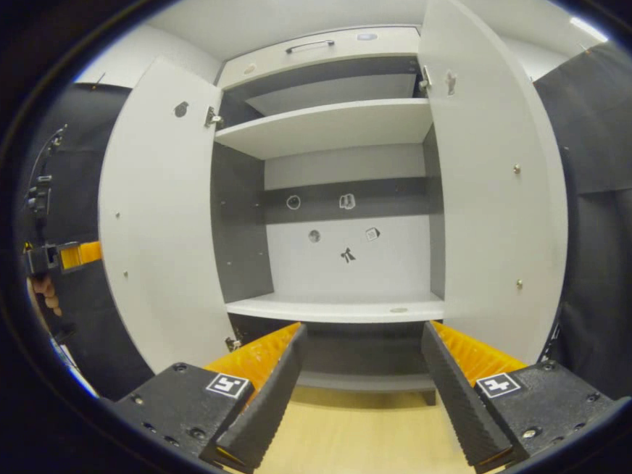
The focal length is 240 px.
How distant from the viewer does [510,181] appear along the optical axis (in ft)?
0.420

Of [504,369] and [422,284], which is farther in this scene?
[422,284]

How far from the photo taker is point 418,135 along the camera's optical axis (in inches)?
19.12

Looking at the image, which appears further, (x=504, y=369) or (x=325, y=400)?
(x=325, y=400)

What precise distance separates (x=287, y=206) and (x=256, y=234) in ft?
0.441

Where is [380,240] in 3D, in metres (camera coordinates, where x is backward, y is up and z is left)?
(-0.643, -0.013, -0.182)

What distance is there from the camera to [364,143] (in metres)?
0.572

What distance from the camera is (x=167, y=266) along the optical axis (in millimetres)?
394

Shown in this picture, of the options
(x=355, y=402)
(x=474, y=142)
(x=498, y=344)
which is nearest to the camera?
(x=498, y=344)

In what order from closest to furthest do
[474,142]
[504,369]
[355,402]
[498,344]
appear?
1. [504,369]
2. [498,344]
3. [474,142]
4. [355,402]

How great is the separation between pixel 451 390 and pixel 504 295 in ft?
0.428

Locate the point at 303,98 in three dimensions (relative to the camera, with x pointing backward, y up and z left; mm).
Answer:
(-550, 439, 57)

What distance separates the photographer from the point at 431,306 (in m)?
0.430

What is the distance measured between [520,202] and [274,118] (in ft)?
1.508

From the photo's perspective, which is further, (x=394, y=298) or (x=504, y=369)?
(x=394, y=298)

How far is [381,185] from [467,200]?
40.4 cm

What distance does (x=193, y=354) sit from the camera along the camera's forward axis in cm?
41.2

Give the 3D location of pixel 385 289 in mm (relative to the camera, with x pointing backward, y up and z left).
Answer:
(-653, -179, -204)

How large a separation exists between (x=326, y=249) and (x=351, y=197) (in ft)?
0.626

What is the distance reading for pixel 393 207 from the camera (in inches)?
24.27

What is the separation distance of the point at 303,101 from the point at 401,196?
43.0 centimetres

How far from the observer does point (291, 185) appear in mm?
705

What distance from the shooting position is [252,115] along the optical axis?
23.31 inches
